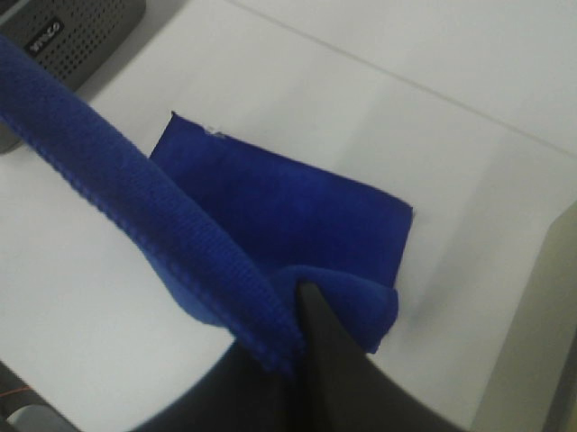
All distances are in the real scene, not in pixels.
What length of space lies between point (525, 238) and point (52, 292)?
21.33 inches

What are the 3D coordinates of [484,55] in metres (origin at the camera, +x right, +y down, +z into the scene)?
(0.256, -0.190, 0.596)

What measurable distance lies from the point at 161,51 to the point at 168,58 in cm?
1.6

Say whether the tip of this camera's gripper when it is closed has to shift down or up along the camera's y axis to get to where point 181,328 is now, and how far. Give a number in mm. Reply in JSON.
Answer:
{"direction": "down", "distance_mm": 112}

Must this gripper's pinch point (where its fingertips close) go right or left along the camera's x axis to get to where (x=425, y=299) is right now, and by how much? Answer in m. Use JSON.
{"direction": "right", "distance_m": 0.149}

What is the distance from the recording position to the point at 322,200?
54.3 centimetres

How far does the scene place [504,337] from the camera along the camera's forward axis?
1.549 feet

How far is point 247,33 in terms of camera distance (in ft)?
2.09

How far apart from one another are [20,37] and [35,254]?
0.818 feet

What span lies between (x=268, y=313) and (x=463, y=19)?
635 mm

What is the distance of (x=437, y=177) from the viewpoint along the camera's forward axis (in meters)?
0.54

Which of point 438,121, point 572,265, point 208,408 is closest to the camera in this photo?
point 208,408

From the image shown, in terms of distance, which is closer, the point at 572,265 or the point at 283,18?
the point at 572,265

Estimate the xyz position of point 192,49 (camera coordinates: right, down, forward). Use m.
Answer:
(-0.135, -0.211, 0.634)

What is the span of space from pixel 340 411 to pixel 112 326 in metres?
0.50

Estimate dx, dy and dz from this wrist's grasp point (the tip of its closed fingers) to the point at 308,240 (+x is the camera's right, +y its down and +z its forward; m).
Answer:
(0.023, 0.016, 0.407)

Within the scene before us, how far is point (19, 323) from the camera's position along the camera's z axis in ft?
1.70

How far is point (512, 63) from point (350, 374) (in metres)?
0.62

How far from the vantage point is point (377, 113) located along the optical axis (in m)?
0.58

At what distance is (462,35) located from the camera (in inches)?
23.97

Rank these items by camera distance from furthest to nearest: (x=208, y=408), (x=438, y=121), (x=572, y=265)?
(x=438, y=121)
(x=572, y=265)
(x=208, y=408)

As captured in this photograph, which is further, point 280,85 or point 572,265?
point 280,85

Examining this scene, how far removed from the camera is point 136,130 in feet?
1.96

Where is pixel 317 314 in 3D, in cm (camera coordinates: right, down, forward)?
(0.6, 2.5, 9.8)

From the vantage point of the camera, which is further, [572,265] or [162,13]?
[162,13]

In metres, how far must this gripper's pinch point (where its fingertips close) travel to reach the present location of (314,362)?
0.04

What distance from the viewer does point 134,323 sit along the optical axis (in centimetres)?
50.9
